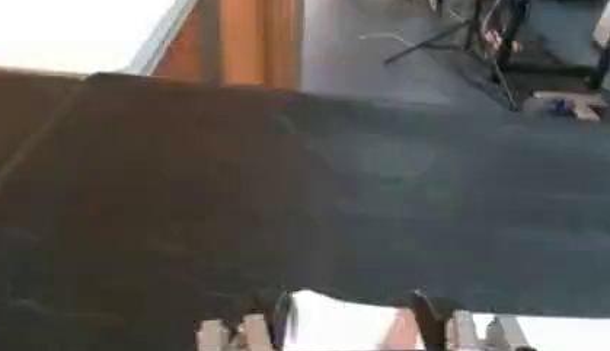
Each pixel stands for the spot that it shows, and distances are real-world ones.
Straight-line distance, point (296, 296) to point (79, 220)? Tell me briefly.
~13.0 cm
Which lies at a shorter distance from the camera: point (98, 328) or point (79, 220)? Tell me briefly.
Closer: point (98, 328)
How far does point (296, 296) lie from the point of view of this shot? Tell me briefly.
The camera is 23.8 cm from point (296, 296).
Say the depth of point (335, 249). Tell me briefly.
It's 26.3 cm away.
